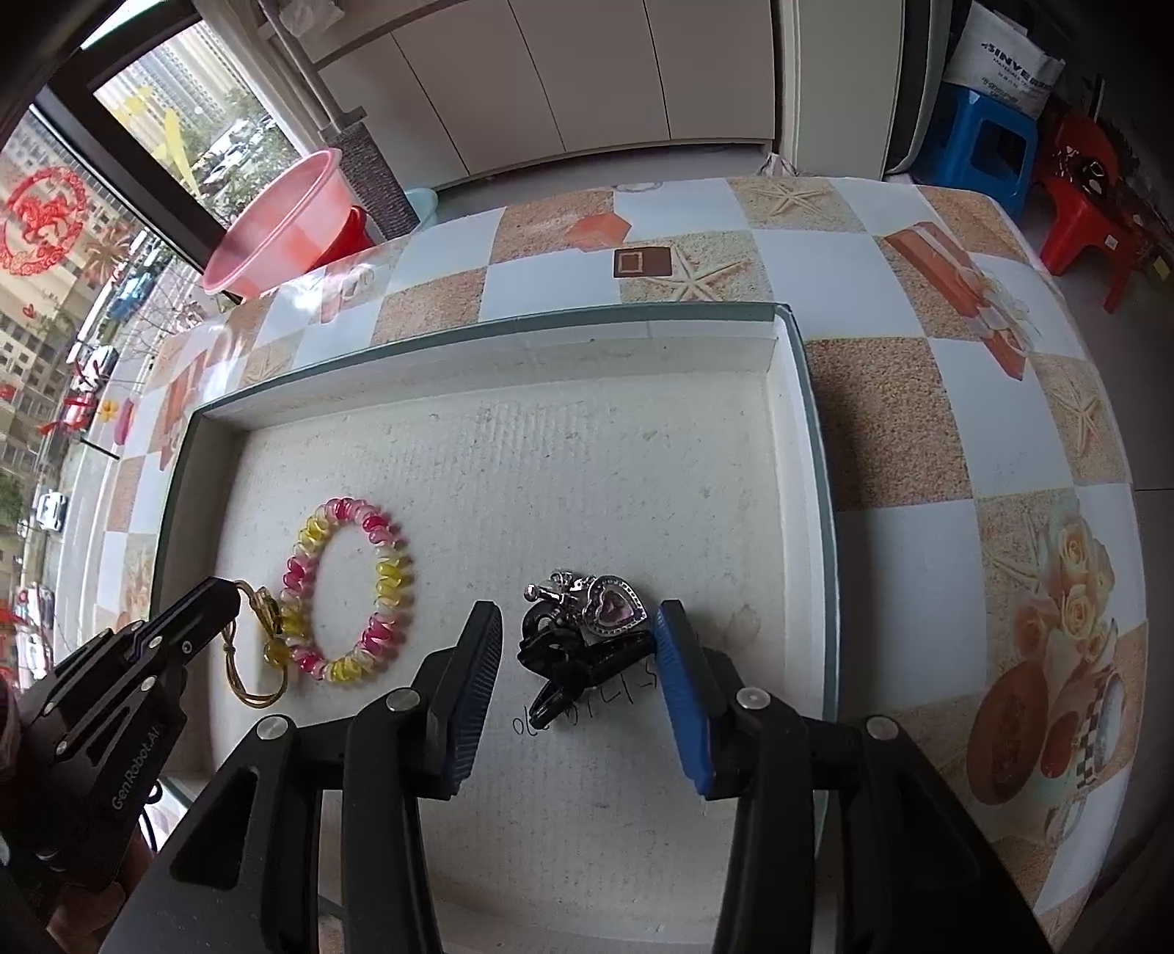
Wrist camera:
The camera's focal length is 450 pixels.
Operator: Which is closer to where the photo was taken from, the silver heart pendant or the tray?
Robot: tray
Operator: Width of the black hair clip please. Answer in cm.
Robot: 3.9
